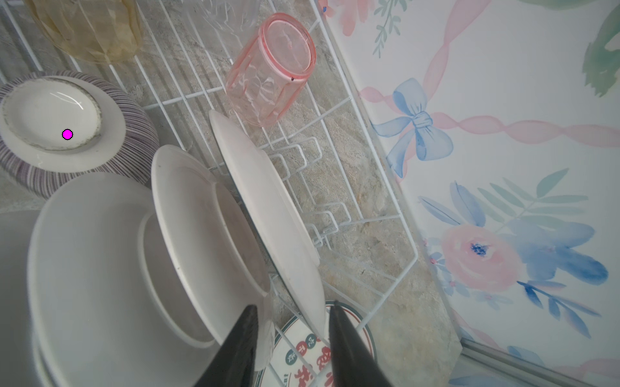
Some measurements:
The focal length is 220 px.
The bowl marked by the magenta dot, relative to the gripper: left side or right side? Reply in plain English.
Left, that's it.
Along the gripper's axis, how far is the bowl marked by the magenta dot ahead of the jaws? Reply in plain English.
About 9.5 cm along the axis.
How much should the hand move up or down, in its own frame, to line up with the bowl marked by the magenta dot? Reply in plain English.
You need 5.4 cm up.
